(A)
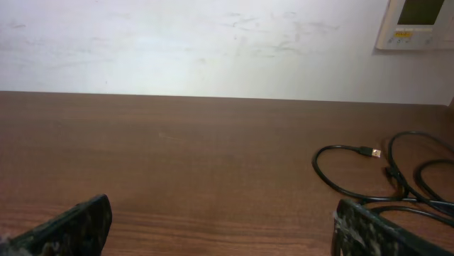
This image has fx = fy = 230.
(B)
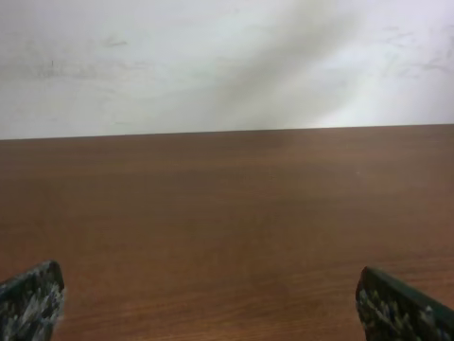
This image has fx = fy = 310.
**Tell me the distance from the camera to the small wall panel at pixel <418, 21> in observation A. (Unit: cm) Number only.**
50.5

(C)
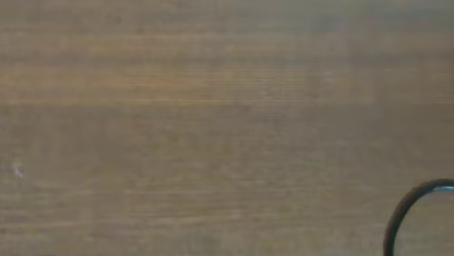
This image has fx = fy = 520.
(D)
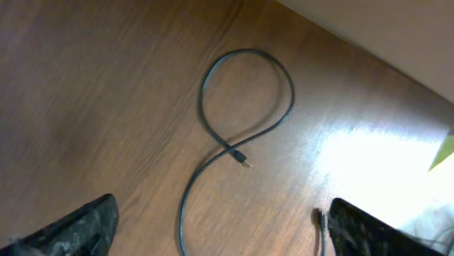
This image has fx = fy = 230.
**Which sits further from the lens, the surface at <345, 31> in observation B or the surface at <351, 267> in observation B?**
surface at <345, 31> in observation B

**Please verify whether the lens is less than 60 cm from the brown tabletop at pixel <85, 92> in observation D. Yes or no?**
Yes

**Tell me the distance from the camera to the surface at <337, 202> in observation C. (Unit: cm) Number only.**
42.8

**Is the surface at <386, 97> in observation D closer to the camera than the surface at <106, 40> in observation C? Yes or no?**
Yes

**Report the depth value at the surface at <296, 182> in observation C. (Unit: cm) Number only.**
43.1

